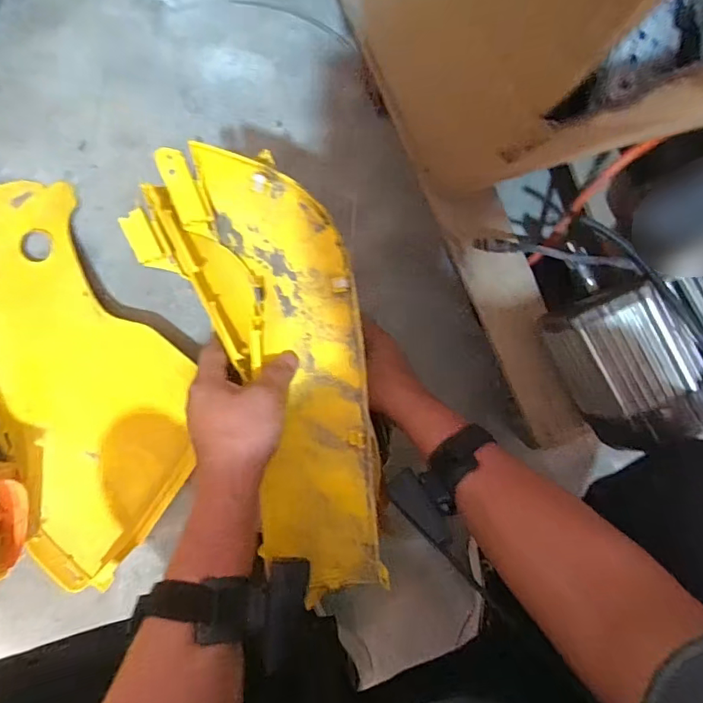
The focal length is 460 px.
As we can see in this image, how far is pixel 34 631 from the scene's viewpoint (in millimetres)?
706

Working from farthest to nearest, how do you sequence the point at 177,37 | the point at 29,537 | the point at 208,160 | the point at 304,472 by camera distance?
the point at 29,537, the point at 177,37, the point at 304,472, the point at 208,160

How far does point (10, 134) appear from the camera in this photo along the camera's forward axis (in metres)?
0.604

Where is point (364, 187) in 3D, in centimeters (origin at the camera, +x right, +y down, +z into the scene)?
(1.9, -21.9, 60.4)

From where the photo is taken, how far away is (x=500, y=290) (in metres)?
0.528

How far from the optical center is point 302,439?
421 mm

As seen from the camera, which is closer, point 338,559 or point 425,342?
point 338,559

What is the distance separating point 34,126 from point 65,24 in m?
0.133

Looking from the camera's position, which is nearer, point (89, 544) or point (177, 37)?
point (177, 37)

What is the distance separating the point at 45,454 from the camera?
66.5cm

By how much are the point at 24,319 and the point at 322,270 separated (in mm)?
461

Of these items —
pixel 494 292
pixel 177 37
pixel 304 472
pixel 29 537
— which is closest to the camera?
pixel 304 472

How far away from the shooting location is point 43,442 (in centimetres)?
66.4

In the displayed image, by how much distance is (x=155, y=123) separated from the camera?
0.602 meters

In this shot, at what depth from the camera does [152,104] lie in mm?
600

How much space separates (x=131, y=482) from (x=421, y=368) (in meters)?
0.431

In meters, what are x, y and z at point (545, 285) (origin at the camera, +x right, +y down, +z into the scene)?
(0.271, -0.093, 0.616)

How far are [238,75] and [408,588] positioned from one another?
29.70 inches

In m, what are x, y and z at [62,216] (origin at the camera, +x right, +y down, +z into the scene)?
(-0.372, -0.176, 0.613)

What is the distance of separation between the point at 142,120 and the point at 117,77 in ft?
0.200

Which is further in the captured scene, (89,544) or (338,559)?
(89,544)

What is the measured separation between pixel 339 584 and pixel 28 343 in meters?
0.515

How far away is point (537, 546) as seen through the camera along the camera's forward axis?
12.37 inches
